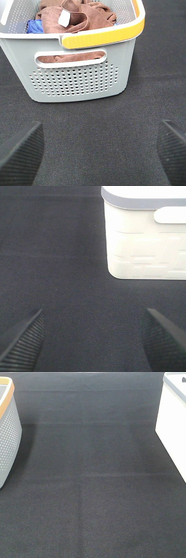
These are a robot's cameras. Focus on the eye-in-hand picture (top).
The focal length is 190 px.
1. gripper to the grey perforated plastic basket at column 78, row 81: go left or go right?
Left, as far as I can tell.
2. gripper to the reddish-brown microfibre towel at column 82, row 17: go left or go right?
Left, as far as I can tell.
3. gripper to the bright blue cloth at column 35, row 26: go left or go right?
Left, as far as I can tell.
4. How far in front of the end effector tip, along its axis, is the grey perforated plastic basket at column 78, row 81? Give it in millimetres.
248 mm along the approach axis.
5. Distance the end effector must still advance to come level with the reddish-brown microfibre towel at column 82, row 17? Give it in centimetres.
37 cm from the fingertips.
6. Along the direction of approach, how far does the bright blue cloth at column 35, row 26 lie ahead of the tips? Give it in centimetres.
Close to 41 cm.
